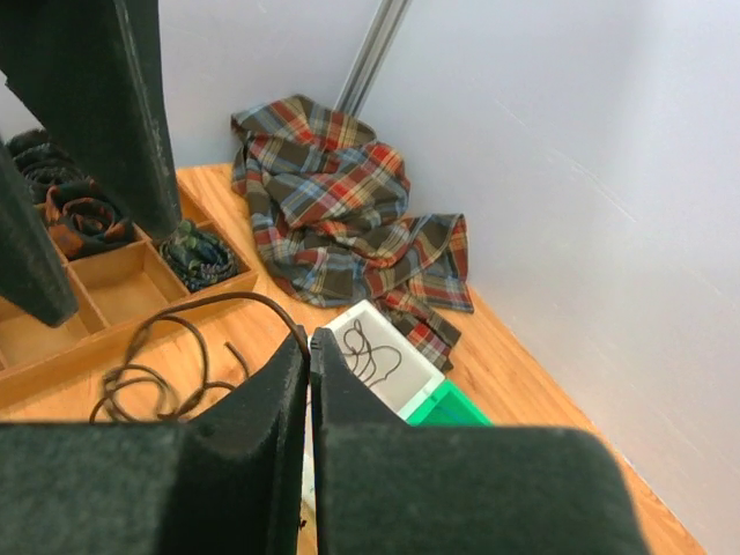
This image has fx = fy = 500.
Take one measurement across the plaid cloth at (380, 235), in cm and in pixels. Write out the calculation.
True size: about 38.5 cm
Endpoints: (235, 163), (465, 277)
Apparent size = sqrt((465 - 235)^2 + (277 - 163)^2) = 257 px
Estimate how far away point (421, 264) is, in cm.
71.8
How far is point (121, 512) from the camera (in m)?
0.030
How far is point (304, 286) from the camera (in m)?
0.614
